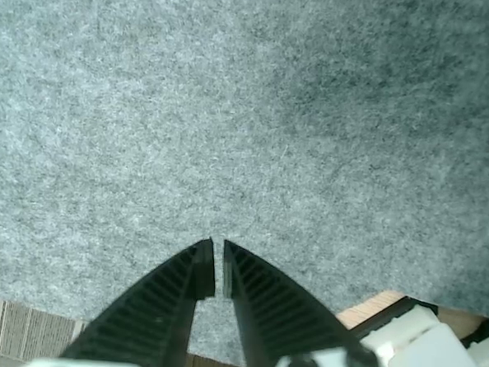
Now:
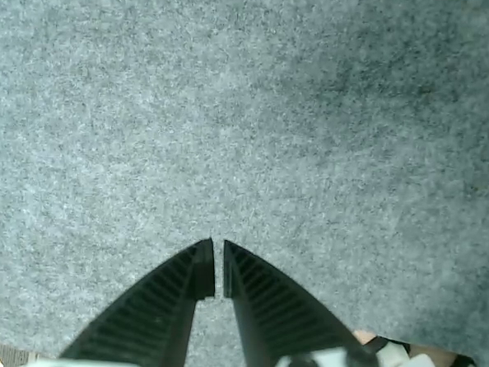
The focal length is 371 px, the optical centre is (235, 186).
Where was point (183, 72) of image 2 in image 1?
out of view
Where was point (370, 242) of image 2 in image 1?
[415, 193]
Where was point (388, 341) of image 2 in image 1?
[417, 304]
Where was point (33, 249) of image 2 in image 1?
[17, 181]
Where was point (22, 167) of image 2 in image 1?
[7, 77]
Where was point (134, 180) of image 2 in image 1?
[147, 103]
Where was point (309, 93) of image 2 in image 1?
[372, 7]
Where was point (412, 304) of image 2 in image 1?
[451, 264]
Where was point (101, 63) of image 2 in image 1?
out of view
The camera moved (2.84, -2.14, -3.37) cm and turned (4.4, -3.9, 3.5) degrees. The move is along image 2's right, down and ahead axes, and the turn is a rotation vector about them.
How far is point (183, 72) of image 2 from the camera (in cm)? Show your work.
Same point in image 1: out of view, so can't triangulate
Estimated depth ~ 20.9 cm
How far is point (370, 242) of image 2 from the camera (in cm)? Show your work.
Same point in image 1: (415, 193)
Lens distortion: small
Without the rotation = (415, 193) rotated by (-4.4, 3.9, -3.5) degrees = (449, 210)
Parallax in x = 449 - 370 = 79 px
Pixels from centre = 449 - 235 = 214 px
Depth = (focal length * move right - pixels from centre * move ahead) / parallax = (371 * 2.84 - 214 * (-3.37)) / 79 = (1053.64 - (-721.18)) / 79 = 1774.82 / 79 = 22.5 cm
